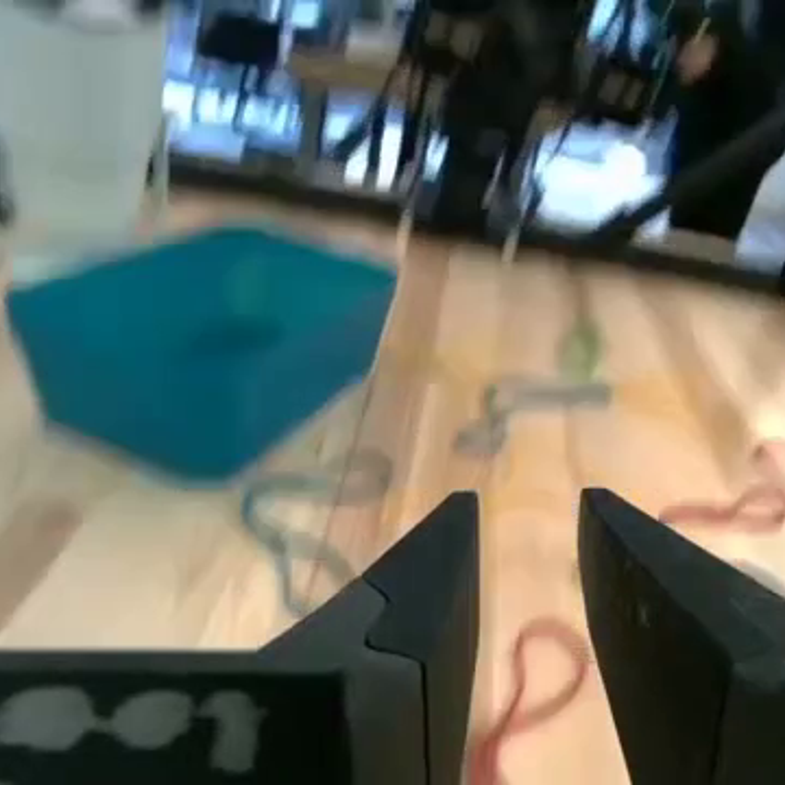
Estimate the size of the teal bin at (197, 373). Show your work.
True size ≈ 18.8 cm
Edge pixels: (44, 409), (391, 298)
Apparent size = √((391 − 44)² + (409 − 298)²) = 364 px
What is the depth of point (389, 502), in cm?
34.6
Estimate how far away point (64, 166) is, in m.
0.45
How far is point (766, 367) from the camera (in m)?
0.58
